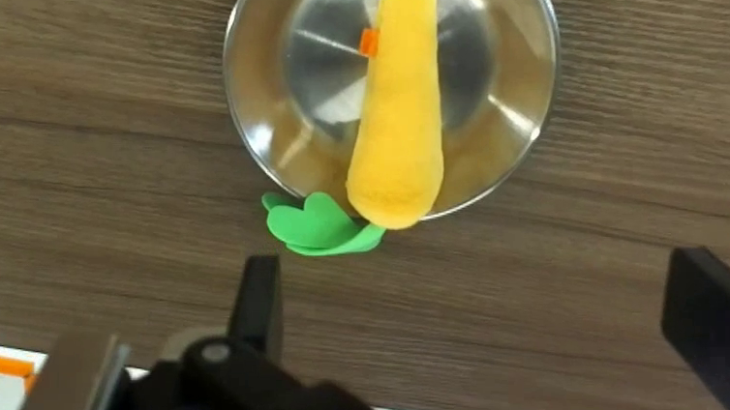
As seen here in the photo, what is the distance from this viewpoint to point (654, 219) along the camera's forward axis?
347mm

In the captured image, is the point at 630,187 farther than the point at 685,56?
Yes

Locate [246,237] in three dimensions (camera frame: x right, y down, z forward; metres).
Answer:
(-0.061, 0.017, 0.364)

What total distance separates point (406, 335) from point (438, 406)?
58 millimetres

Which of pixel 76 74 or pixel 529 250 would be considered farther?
pixel 529 250

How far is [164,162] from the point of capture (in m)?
0.344

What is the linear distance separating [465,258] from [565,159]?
0.237ft

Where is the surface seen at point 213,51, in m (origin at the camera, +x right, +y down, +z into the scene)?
(-0.067, -0.068, 0.313)

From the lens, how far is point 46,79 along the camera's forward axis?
32.4cm

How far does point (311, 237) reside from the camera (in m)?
0.340

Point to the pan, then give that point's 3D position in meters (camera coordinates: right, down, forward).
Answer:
[508, 78], at (0.061, -0.054, 0.301)

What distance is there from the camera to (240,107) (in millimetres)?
309

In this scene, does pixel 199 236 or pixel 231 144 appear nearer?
pixel 231 144

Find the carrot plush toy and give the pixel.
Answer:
(402, 107)

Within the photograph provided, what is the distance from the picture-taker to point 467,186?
0.322m

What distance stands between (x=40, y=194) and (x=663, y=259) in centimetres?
31.6

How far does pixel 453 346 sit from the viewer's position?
0.396 metres

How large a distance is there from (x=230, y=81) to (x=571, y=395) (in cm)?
26.2

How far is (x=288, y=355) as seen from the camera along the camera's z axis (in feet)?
1.330
